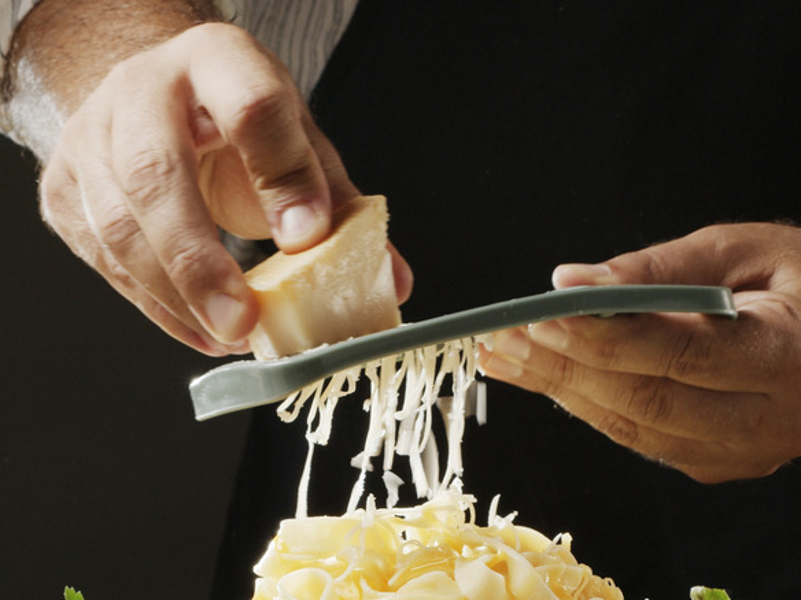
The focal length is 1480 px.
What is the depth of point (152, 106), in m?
0.525
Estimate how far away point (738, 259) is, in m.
0.640
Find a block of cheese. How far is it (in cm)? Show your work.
Position in the image: (328, 285)
Opposite edges: (254, 352), (386, 233)
Apparent size = sqrt((386 - 254)^2 + (352 - 233)^2) = 178 px
Real size: about 6.0 cm
Depth = focal length * real size / apparent size = 1480 * 6.0 / 178 = 49.9 cm
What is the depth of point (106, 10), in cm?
67.6
